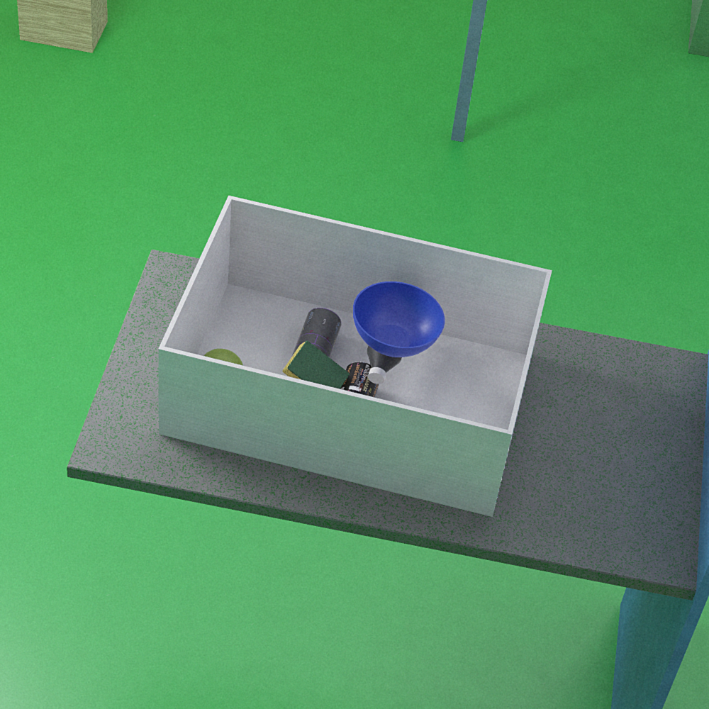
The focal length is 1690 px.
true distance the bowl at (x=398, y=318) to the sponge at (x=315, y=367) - 0.18 metres
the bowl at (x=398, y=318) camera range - 3.03 metres
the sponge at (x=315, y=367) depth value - 2.98 metres
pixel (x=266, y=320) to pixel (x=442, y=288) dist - 0.34 metres
